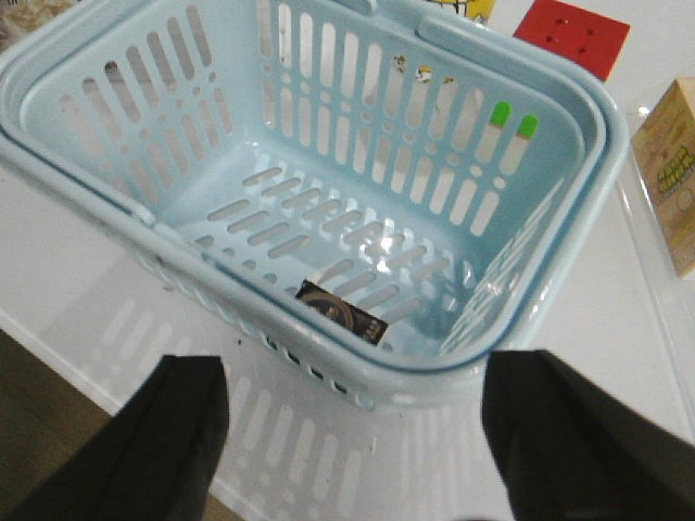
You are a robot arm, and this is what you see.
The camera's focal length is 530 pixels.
**I need to know: is the spot at pixel (x=439, y=436) over 19 centimetres from the camera?
A: No
B: Yes**
B

**I need to know: is the spot at pixel (x=240, y=201) over 23 centimetres from the camera?
A: No
B: Yes**
B

**I need to know: is the spot at pixel (x=543, y=486) over 20 centimetres from the camera?
A: Yes
B: No**
B

**I need to know: is the spot at pixel (x=428, y=272) over 30 centimetres from the camera?
A: No
B: Yes**
B

**I need to know: is the spot at pixel (x=495, y=147) over 88 centimetres from the camera?
A: No
B: Yes**
A

**I need to know: is the spot at pixel (x=416, y=172) over 23 centimetres from the camera?
A: Yes
B: No**
A

**In this picture, how far from the camera is the spot at pixel (x=651, y=163)?
A: 49.1 centimetres
B: 23.2 centimetres
C: 11.0 centimetres**
A

**Please compute the straight-line distance between the spot at pixel (x=495, y=147) and the spot at pixel (x=651, y=163).
A: 10.7 centimetres
B: 21.7 centimetres**
B

